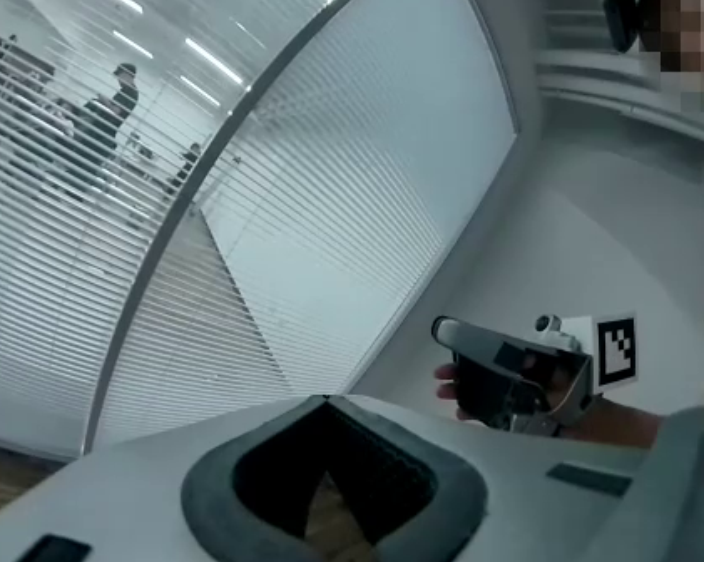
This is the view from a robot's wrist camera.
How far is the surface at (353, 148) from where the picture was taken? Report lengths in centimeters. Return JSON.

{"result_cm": 68.3}

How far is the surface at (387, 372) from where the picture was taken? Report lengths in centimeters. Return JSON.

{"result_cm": 131.7}

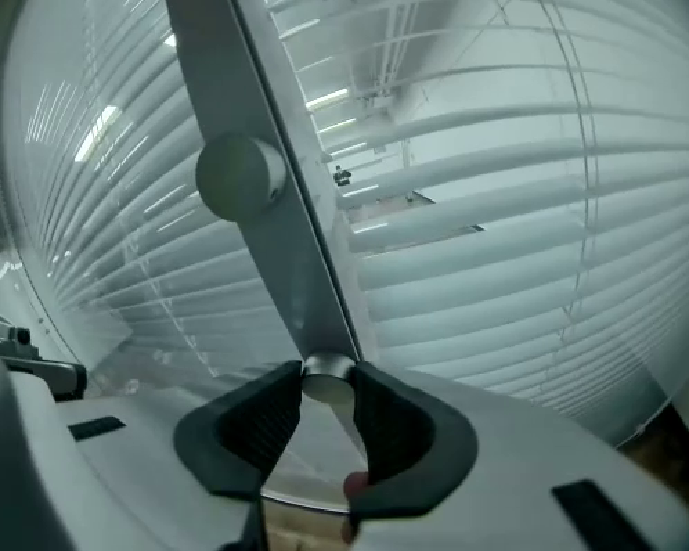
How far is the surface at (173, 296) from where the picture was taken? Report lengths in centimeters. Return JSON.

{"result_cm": 15.8}

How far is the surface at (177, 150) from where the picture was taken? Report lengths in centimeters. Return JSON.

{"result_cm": 9.9}

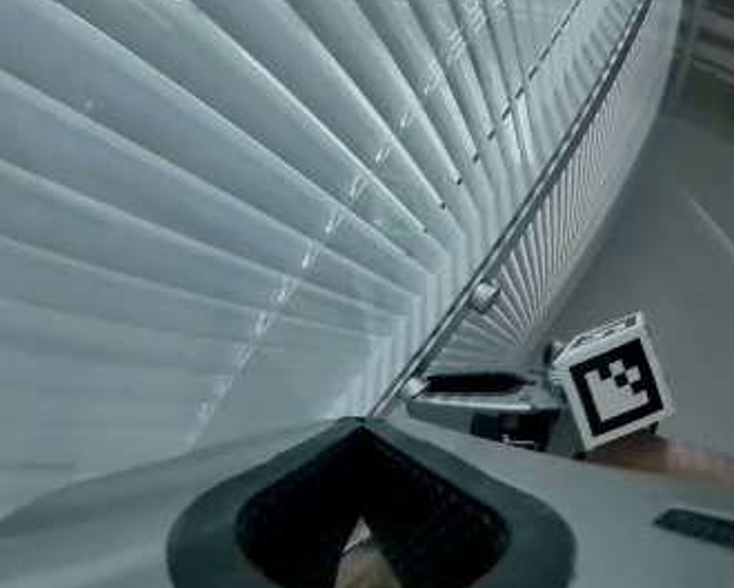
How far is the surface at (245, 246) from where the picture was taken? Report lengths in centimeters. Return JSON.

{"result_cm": 16.0}

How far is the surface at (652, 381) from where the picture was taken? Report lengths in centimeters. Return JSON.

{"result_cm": 18.2}

